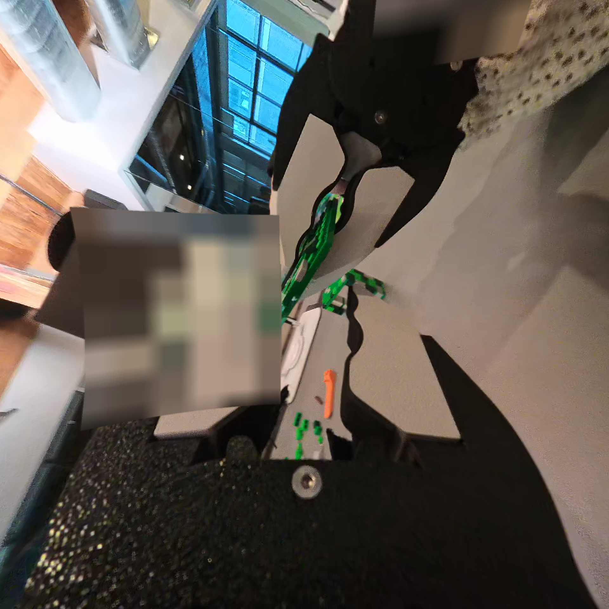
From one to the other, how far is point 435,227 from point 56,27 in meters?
3.093

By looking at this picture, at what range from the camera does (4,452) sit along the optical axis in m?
3.035

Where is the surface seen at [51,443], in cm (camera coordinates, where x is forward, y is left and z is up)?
(320.3, 316.7, -173.9)

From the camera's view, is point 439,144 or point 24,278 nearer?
point 439,144

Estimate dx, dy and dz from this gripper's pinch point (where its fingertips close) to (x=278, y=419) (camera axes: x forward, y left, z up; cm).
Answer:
(44.3, 6.1, -27.3)

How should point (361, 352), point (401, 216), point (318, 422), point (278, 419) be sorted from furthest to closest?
point (278, 419), point (318, 422), point (401, 216), point (361, 352)

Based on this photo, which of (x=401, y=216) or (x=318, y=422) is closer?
(x=401, y=216)

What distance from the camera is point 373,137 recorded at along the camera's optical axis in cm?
13.5

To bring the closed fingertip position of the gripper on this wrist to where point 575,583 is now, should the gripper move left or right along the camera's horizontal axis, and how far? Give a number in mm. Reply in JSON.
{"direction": "right", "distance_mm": 43}

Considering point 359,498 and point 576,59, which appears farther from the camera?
point 576,59

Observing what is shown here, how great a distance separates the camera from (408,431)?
62mm

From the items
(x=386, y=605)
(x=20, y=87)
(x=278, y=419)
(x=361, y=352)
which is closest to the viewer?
(x=386, y=605)

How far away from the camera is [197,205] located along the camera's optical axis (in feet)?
12.554

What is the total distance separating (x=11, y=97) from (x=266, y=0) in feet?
9.859

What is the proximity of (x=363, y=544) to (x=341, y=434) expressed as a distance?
1.018ft

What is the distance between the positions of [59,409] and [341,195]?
4.567m

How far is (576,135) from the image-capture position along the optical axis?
18.7 centimetres

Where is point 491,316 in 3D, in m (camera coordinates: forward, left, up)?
(0.195, -0.143, -0.009)

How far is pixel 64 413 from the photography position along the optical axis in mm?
3239

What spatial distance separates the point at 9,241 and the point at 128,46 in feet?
7.876

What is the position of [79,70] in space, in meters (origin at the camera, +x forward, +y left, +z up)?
(2.122, 1.867, 1.940)

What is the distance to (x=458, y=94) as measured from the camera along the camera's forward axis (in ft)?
0.411

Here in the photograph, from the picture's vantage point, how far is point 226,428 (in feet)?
0.211

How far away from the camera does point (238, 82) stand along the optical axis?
4.423m

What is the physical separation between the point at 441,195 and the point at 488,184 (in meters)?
0.072

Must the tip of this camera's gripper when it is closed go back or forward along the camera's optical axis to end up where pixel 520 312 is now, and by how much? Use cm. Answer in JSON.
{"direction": "forward", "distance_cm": 3.2}

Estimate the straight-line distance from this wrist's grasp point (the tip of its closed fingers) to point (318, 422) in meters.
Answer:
0.310
